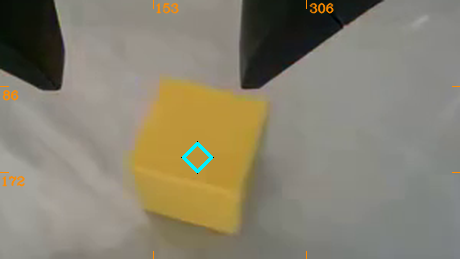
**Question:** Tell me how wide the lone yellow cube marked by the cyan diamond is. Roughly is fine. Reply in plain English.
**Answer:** The lone yellow cube marked by the cyan diamond is roughly 3 centimeters across.

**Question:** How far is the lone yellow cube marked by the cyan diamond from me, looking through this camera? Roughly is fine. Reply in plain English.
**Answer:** Measured from the camera, the lone yellow cube marked by the cyan diamond is 12 centimeters away.

